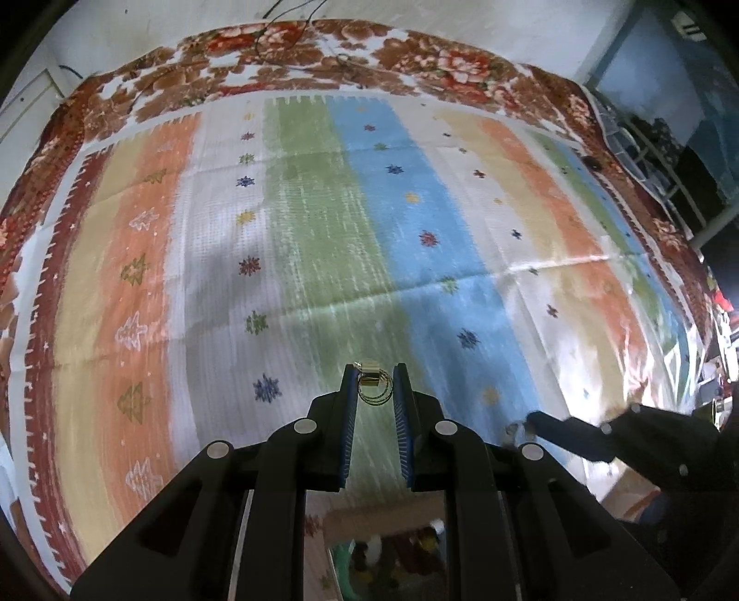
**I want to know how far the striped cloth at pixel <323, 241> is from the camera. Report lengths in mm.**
278 millimetres

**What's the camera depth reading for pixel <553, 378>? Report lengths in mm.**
264 millimetres

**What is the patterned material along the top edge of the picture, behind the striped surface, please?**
Floral fabric in reddish-brown and white

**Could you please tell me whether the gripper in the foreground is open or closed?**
It is nearly closed, with a small shiny ring-like object at its fingertips.

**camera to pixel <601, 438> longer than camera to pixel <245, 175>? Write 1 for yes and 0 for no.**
0

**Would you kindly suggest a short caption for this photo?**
Robot gripper over a colourful striped cloth

